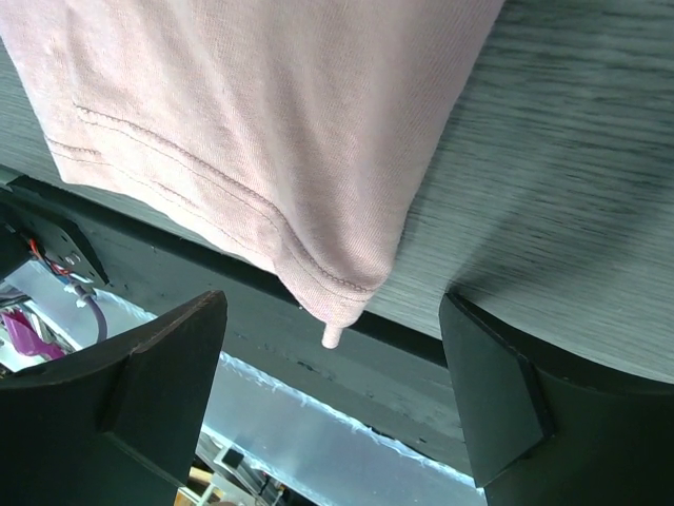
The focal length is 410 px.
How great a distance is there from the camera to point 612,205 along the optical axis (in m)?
0.096

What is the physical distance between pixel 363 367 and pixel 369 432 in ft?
0.279

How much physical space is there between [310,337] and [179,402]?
12.1cm

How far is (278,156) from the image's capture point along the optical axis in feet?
0.423

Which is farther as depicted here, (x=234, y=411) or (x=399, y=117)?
(x=234, y=411)

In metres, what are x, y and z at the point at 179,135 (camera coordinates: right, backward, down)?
(-0.057, -0.148, -0.042)

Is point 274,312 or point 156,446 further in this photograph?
point 274,312

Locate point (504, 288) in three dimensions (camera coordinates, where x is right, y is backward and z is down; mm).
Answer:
(53, -132, 11)

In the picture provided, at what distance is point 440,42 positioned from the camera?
0.291ft

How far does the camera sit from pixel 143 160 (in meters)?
0.165

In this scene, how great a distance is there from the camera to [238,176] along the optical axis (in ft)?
0.491

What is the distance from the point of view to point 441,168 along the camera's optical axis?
0.112 m

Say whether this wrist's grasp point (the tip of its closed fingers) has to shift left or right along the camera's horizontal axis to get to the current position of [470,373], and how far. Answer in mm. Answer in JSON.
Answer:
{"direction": "right", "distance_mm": 41}

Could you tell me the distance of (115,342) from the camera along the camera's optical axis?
3.80 inches

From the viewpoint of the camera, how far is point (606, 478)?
63 millimetres

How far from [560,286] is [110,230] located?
26.0 centimetres

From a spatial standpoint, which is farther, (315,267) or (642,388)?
(315,267)

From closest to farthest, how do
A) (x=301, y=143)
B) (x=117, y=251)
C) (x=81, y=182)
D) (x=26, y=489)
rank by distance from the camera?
(x=26, y=489)
(x=301, y=143)
(x=81, y=182)
(x=117, y=251)

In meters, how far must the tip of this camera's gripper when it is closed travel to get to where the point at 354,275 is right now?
0.015

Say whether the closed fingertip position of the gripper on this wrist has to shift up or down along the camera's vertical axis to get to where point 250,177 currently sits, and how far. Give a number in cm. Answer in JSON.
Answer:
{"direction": "up", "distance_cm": 4.5}

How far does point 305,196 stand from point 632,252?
0.090 metres

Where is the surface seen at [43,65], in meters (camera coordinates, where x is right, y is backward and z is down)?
(-0.112, -0.155, -0.071)

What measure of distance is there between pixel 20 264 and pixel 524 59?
39.2cm

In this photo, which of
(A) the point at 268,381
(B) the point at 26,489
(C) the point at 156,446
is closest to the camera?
(B) the point at 26,489

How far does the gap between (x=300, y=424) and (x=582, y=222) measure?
0.308 metres

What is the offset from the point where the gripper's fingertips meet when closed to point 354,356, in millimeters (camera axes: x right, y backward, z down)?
(11, -67, 37)

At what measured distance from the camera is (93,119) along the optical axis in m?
0.154
